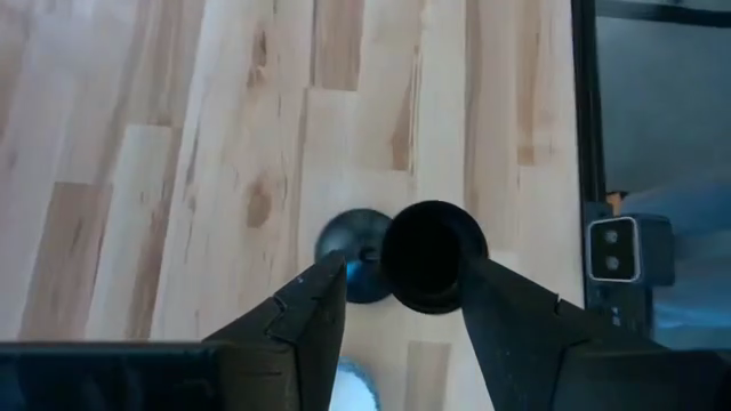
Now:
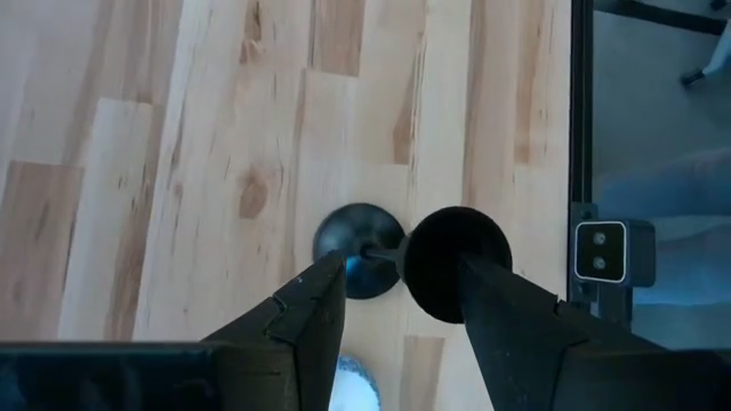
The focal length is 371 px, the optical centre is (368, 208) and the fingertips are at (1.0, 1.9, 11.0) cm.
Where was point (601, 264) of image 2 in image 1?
[614, 264]
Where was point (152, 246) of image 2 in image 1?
[168, 254]
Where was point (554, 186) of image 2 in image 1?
[563, 188]
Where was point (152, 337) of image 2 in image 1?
[163, 338]
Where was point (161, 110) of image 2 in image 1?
[179, 132]
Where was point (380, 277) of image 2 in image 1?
[381, 282]
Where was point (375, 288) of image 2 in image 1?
[377, 292]
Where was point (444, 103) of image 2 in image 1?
[442, 110]
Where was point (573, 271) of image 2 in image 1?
[589, 274]
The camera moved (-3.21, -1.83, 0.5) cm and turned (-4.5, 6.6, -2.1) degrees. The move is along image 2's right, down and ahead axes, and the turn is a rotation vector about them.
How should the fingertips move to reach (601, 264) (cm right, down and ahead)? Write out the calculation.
In image 1: (614, 264)
Lens distortion: small
Without the rotation = (614, 264) rotated by (4.5, -6.6, 2.1) degrees = (553, 239)
Parallax in x = 553 - 601 = -48 px
Pixels from centre = 553 - 368 = 185 px
Depth = (focal length * move right - pixels from centre * move ahead) / parallax = (371 * (-3.21) - 185 * 0.5) / (-48) = (-1190.91 - 92.5) / (-48) = -1283.41 / (-48) = 26.7 cm
Right of the camera ~ 17.0 cm
Down from the camera ~ 4.0 cm
Offset = (right, down, depth) - fingertips = (17.0, 4.0, 26.7) - (1.0, 1.9, 11.0) = (16.0, 2.1, 15.7) cm
Between the fingers? no
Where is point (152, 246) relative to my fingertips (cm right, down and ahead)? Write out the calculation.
In image 1: (168, 254)
Lens distortion: small
Without the rotation = (168, 254) rotated by (4.5, -6.6, 2.1) degrees = (109, 218)
Parallax in x = 109 - 152 = -43 px
Pixels from centre = 109 - 368 = -259 px
Depth = (focal length * move right - pixels from centre * move ahead) / parallax = (371 * (-3.21) - (-259) * 0.5) / (-43) = (-1190.91 - (-129.5)) / (-43) = -1061.41 / (-43) = 24.7 cm
Right of the camera = (x - centre x) * depth / focal length = (152 - 368) * 24.7 / 371 = -14.4 cm
Down from the camera = (y - centre y) * depth / focal length = (246 - 208) * 24.7 / 371 = 2.5 cm
Offset = (right, down, depth) - fingertips = (-14.4, 2.5, 24.7) - (1.0, 1.9, 11.0) = (-15.4, 0.6, 13.7) cm
Between the fingers? no
